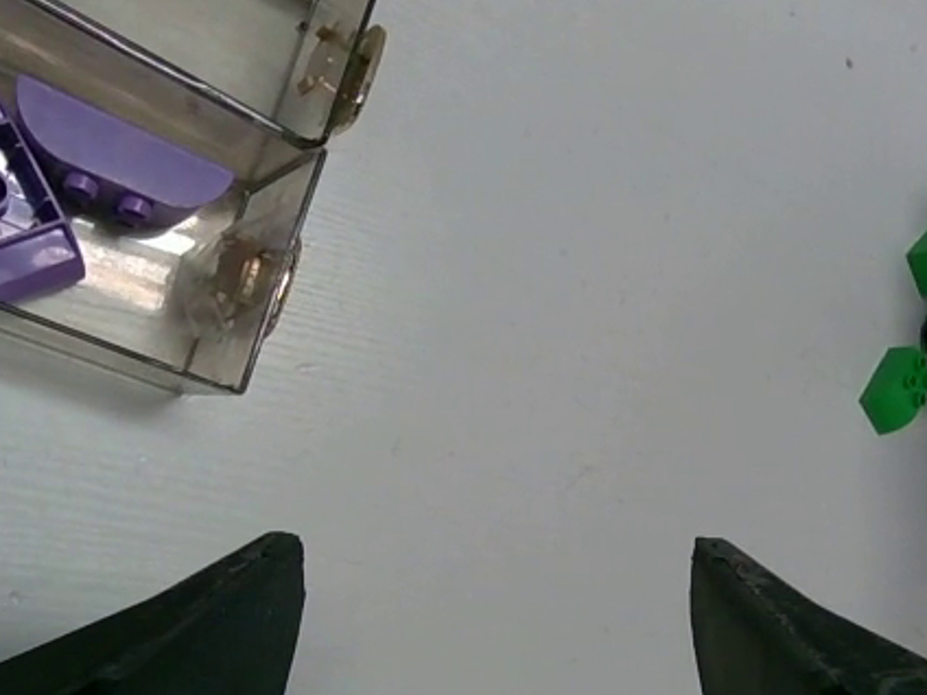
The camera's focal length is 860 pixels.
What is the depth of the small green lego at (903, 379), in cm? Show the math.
Actual size ≈ 5.6 cm
Endpoints: (875, 430), (920, 350)
Size in the image = √((920 − 875)² + (430 − 350)²) = 92 px
Distance = focal length × actual size ÷ size in the image = 860 × 5.6 ÷ 92 = 52.3 cm
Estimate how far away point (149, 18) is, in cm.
28.8
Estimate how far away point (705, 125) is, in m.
0.444
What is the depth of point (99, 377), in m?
0.285
